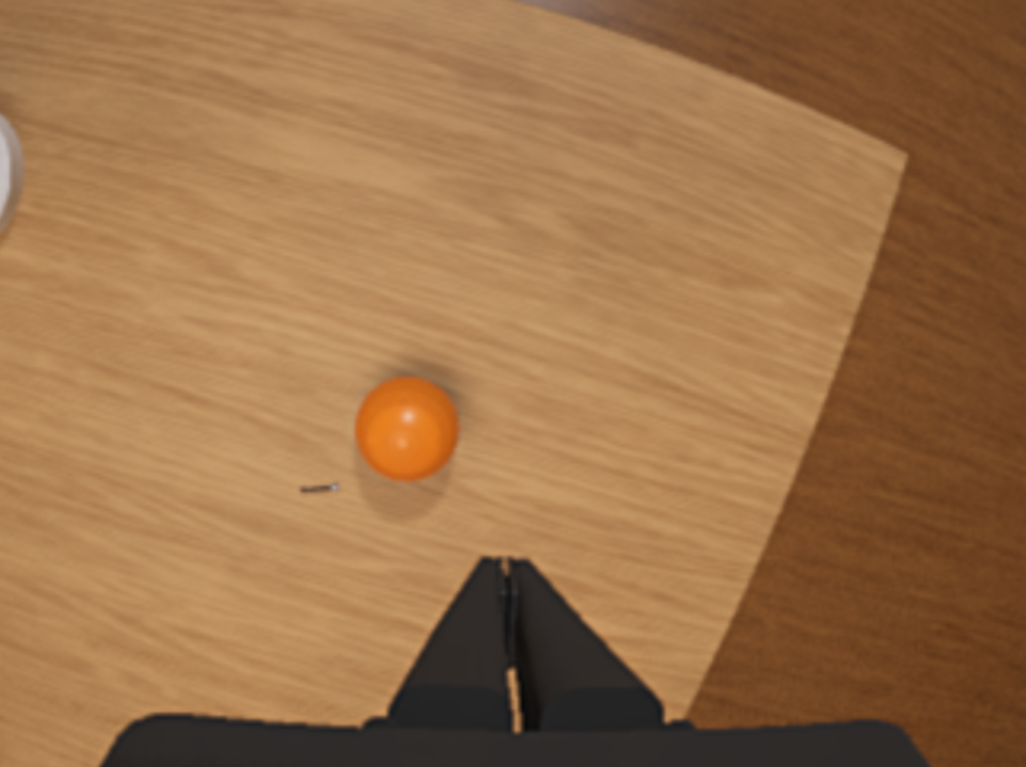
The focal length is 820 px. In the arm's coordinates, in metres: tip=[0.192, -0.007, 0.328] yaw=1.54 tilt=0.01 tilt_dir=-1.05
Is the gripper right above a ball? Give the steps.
Ball: at (407, 429)
Where the gripper would land: (482, 323)
Offset right in the picture ≈ -0.037 m
Offset up in the picture ≈ -0.047 m
Picture right, in the arm's axes = (cos(yaw), sin(yaw)) = (cos(1.54), sin(1.54)) = (0.031, 1.000)
Picture up, in the arm's axes = (-sin(yaw), cos(yaw)) = (-1.000, 0.031)
Move = offset right * picture right + offset up * picture up = -0.037 * (0.031, 1.000) + (-0.047) * (-1.000, 0.031) = (0.046, -0.038) m
New position = tip + move = (0.192, -0.007) + (0.046, -0.038) = (0.238, -0.045) m
Length of the move = sqrt(0.046^2 + (-0.038)^2) = 0.060 m
Lined up (within 0.02 m)? 0.060 >= 0.02, so no
